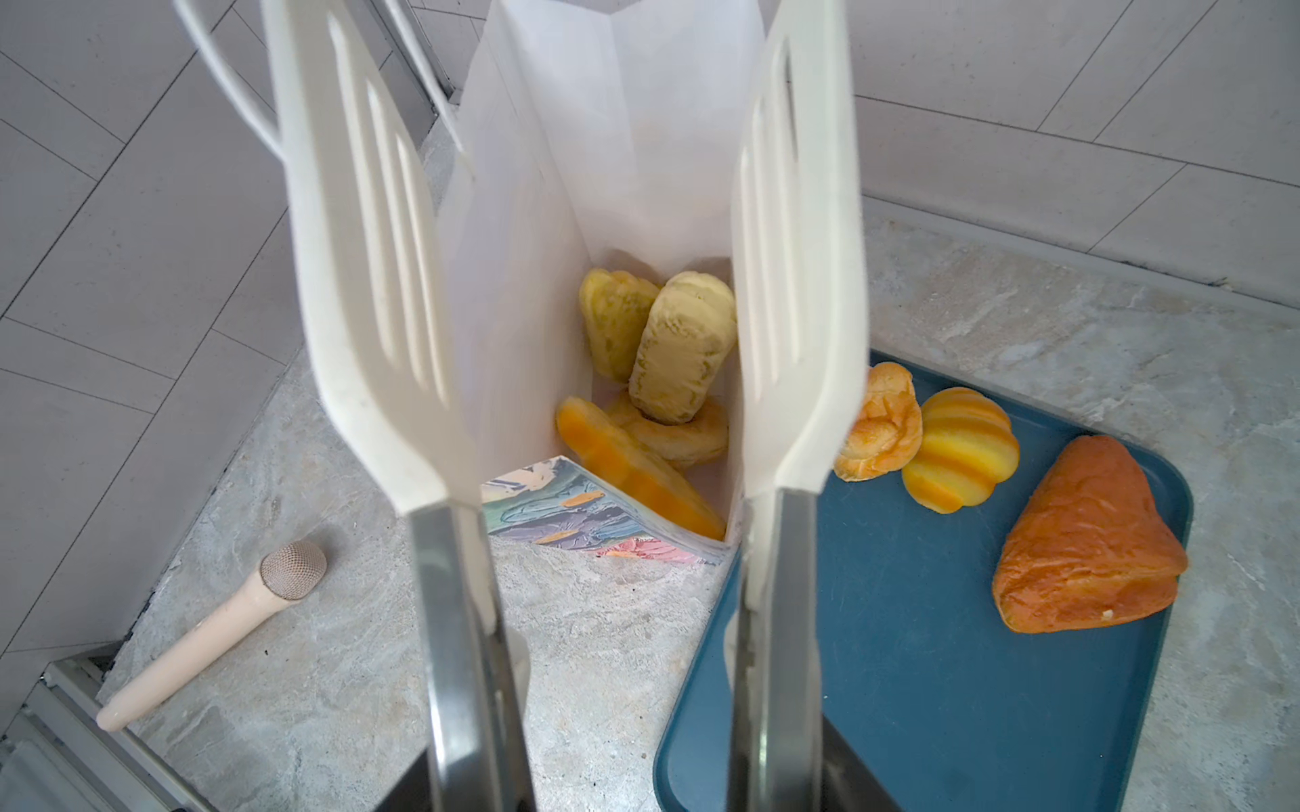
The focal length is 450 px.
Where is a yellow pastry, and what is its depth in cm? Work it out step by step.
Position in the image: (882, 444)
Edges: (867, 479), (908, 372)
Size in pixels = sqrt((908 - 867)^2 + (479 - 372)^2) = 115 px
Physical size ≈ 8.3 cm
Distance from the camera = focal length * physical size / size in pixels = 450 * 8.3 / 115 = 32.5 cm
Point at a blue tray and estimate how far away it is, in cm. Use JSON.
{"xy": [986, 717], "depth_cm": 31.8}
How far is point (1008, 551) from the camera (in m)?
0.32
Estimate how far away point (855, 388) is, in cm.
6.5
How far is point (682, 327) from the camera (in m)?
0.28
